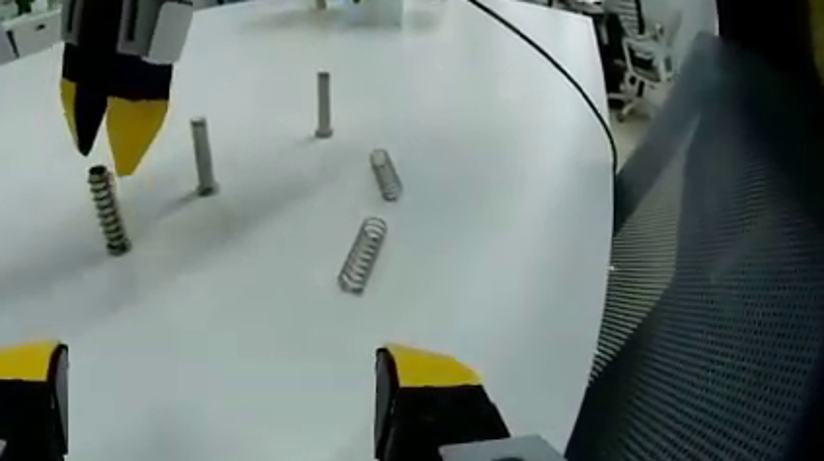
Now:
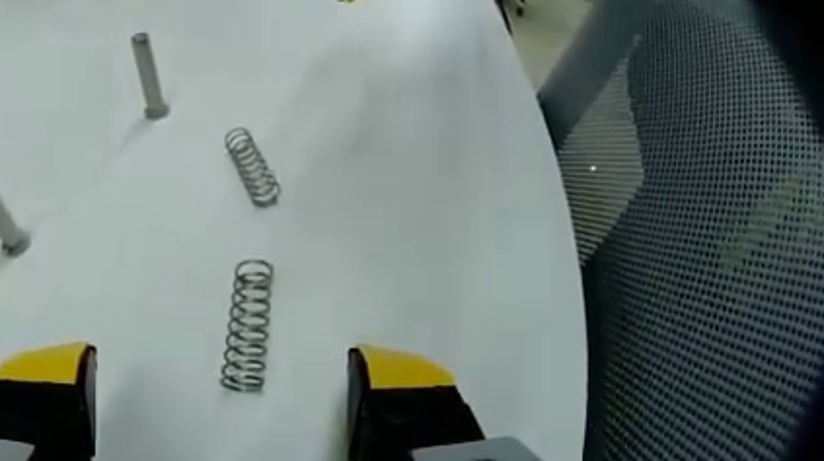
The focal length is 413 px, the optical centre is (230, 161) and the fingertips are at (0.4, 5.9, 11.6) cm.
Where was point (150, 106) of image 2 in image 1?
[320, 128]
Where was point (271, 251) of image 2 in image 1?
[389, 222]
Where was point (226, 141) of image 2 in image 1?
[371, 156]
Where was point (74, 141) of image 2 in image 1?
[258, 139]
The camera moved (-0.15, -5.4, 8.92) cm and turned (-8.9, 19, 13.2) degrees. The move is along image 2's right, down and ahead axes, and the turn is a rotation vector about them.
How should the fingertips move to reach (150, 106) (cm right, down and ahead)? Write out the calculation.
Match in image 1: (320, 128)
Lens distortion: small
Corrected for the turn = (320, 128) rotated by (8.9, -19, -13.2) degrees = (165, 59)
Disparity in y = 59 − 106 = -47 px
Pixels from centre = 59 − 161 = -102 px
Depth = (focal length × move down − pixels from centre × move ahead) / disparity = (413 × (-5.4) − (-102) × 8.92) / (-47) = (-2230.2 − (-909.84)) / (-47) = -1320.36 / (-47) = 28.1 cm
Right of the camera = (x − centre x) × depth / focal length = (150 − 230) × 28.1 / 413 = -5.4 cm
Down from the camera = (y − centre y) × depth / focal length = (106 − 161) × 28.1 / 413 = -3.7 cm
Offset = (right, down, depth) − fingertips = (-5.4, -3.7, 28.1) − (0.4, 5.9, 11.6) = (-5.8, -9.6, 16.5) cm
Between the fingers? no
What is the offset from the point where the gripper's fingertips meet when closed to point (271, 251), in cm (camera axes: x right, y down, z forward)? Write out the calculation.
Match in image 1: (389, 222)
Lens distortion: small
Corrected for the turn = (389, 222) rotated by (8.9, -19, -13.2) degrees = (247, 136)
Disparity in y = 136 − 251 = -115 px
Pixels from centre = 136 − 161 = -25 px
Depth = (focal length × move down − pixels from centre × move ahead) / disparity = (413 × (-5.4) − (-25) × 8.92) / (-115) = (-2230.2 − (-223)) / (-115) = -2007.2 / (-115) = 17.5 cm
Right of the camera = (x − centre x) × depth / focal length = (271 − 230) × 17.5 / 413 = 1.7 cm
Down from the camera = (y − centre y) × depth / focal length = (251 − 161) × 17.5 / 413 = 3.8 cm
Offset = (right, down, depth) − fingertips = (1.7, 3.8, 17.5) − (0.4, 5.9, 11.6) = (1.3, -2.1, 5.9) cm
Between the fingers? no
